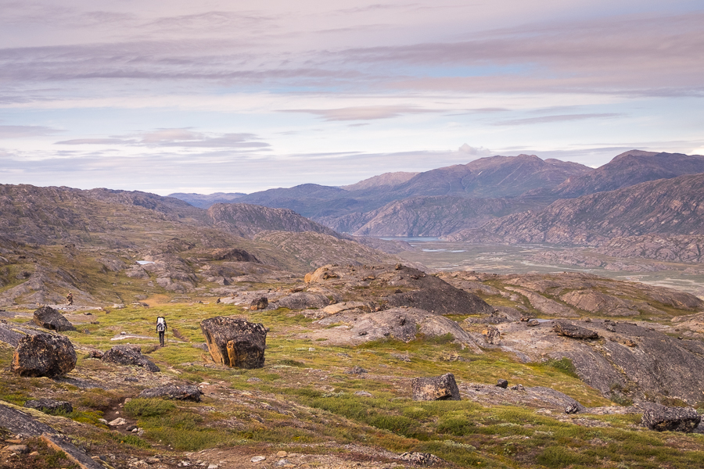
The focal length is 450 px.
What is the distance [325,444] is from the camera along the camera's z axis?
25.0m

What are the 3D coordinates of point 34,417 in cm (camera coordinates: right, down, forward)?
(-1428, 826, 2041)

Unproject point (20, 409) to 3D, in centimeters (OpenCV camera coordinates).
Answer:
(-1506, 795, 2061)

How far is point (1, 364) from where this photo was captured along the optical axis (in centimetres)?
2883

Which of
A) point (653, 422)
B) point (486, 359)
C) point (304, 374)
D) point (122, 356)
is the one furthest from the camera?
point (486, 359)

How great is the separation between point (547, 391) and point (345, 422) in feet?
116

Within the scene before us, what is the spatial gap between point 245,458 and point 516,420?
20.9 m

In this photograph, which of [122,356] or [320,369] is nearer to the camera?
[122,356]

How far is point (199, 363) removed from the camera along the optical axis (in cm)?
4819

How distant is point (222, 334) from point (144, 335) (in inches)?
1069

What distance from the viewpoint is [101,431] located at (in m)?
22.0

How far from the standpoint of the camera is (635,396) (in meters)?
73.9

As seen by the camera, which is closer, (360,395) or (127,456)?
(127,456)

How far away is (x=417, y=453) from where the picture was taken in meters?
23.3

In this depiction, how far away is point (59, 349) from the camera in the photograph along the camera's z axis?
1135 inches

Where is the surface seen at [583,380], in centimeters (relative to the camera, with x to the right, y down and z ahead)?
(3883, 2442, 7588)

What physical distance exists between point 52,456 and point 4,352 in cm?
2009

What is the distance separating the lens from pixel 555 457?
26.5 metres

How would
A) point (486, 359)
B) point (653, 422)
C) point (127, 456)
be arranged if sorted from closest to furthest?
1. point (127, 456)
2. point (653, 422)
3. point (486, 359)

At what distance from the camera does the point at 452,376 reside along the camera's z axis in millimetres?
41625

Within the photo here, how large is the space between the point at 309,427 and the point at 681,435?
23.8 m

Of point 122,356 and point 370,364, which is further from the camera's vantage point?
point 370,364

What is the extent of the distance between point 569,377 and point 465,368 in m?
20.8
